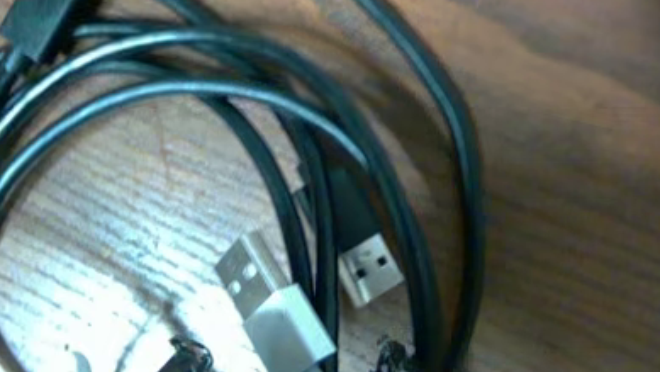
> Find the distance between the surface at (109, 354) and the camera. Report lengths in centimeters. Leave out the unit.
13.9
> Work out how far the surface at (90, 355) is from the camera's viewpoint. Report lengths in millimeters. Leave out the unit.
139
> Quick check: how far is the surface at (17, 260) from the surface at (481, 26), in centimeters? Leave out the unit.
13.2
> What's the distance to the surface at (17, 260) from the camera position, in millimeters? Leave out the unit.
141
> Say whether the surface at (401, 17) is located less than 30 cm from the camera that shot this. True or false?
true
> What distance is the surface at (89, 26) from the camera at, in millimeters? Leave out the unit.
137
